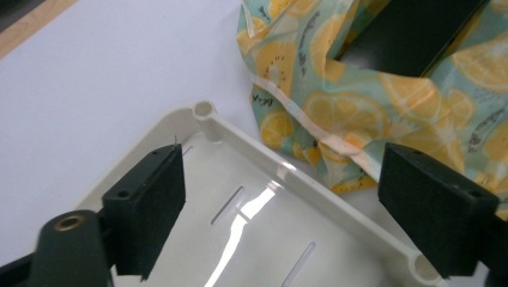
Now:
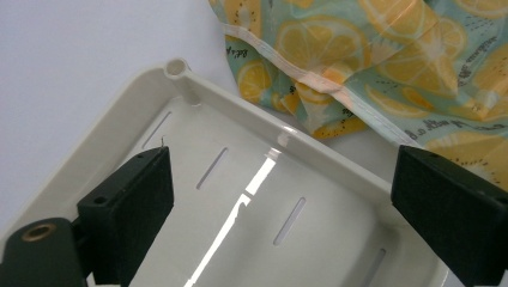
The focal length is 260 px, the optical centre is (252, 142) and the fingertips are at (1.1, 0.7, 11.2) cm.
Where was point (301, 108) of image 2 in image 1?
[322, 163]
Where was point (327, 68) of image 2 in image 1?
[349, 133]
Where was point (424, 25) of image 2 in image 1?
[440, 113]
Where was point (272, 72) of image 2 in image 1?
[295, 124]
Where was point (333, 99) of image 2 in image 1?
[352, 161]
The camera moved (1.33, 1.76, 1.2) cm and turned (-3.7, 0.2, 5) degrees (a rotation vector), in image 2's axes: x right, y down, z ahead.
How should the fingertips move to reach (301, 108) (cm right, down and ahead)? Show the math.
Same point in image 1: (322, 163)
Lens distortion: small
Without the rotation = (322, 163) rotated by (3.7, -0.2, -5) degrees = (322, 140)
Parallax in y = 140 - 108 = 32 px
Pixels from centre = 140 - 142 = -2 px
Depth = (focal length * move down - pixels from centre * move ahead) / parallax = (260 * 1.76 - (-2) * 1.2) / 32 = (457.6 - (-2.4)) / 32 = 460 / 32 = 14.4 cm
Right of the camera = (x - centre x) * depth / focal length = (301 - 252) * 14.4 / 260 = 2.7 cm
Down from the camera = (y - centre y) * depth / focal length = (108 - 142) * 14.4 / 260 = -1.9 cm
Offset = (right, down, depth) - fingertips = (2.7, -1.9, 14.4) - (1.1, 0.7, 11.2) = (1.6, -2.6, 3.2) cm
Between the fingers? no
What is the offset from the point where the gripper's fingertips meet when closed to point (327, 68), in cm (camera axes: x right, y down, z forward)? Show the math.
Same point in image 1: (349, 133)
Lens distortion: small
Without the rotation = (349, 133) rotated by (3.7, -0.2, -5) degrees = (347, 108)
Parallax in y = 108 - 68 = 40 px
Pixels from centre = 108 - 142 = -34 px
Depth = (focal length * move down - pixels from centre * move ahead) / parallax = (260 * 1.76 - (-34) * 1.2) / 40 = (457.6 - (-40.8)) / 40 = 498.4 / 40 = 12.5 cm
Right of the camera = (x - centre x) * depth / focal length = (327 - 252) * 12.5 / 260 = 3.6 cm
Down from the camera = (y - centre y) * depth / focal length = (68 - 142) * 12.5 / 260 = -3.6 cm
Offset = (right, down, depth) - fingertips = (3.6, -3.6, 12.5) - (1.1, 0.7, 11.2) = (2.5, -4.3, 1.3) cm
Between the fingers? no
